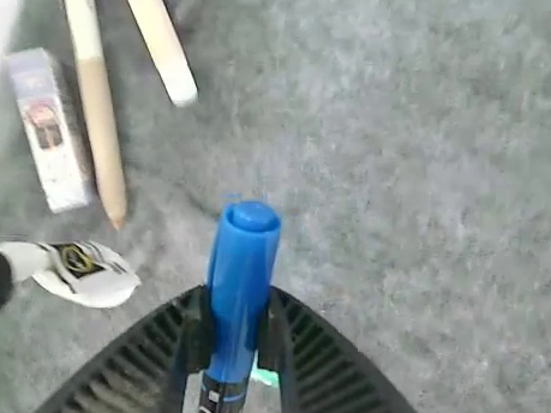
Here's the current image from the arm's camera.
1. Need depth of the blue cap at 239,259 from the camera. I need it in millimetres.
119 millimetres
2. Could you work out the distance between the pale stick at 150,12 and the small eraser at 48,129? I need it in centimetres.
6.1 centimetres
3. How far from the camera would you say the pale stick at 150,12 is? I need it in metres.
0.211 metres
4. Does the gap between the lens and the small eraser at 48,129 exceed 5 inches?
Yes
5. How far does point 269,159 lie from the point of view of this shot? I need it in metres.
0.223 metres
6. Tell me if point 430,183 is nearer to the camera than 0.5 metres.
Yes
